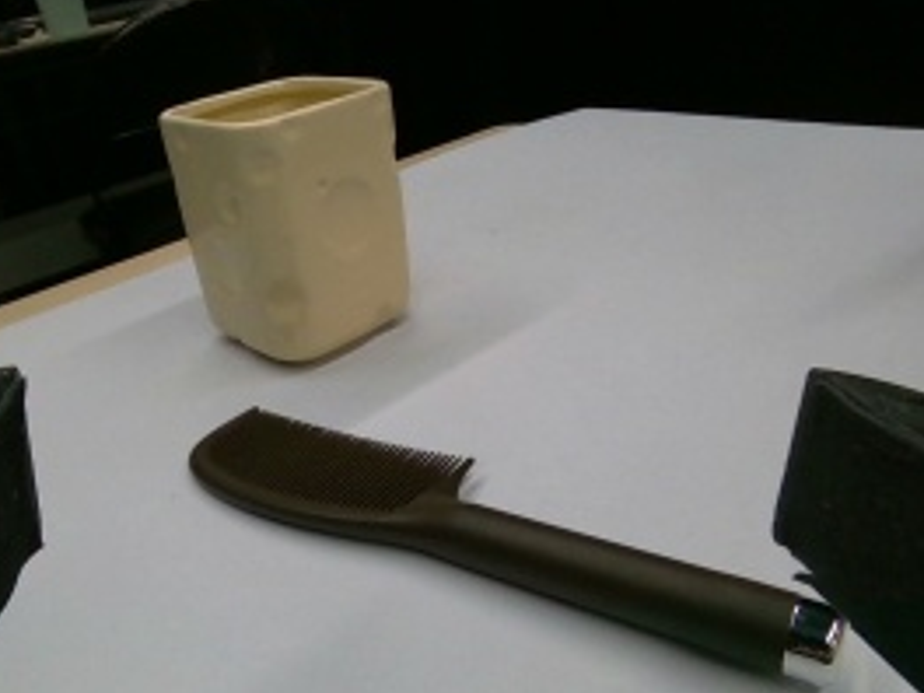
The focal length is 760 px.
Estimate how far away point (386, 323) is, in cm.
37.3
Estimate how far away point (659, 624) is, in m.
0.19
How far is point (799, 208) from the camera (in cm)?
43.2
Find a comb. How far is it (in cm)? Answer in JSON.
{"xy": [453, 526], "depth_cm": 22.4}
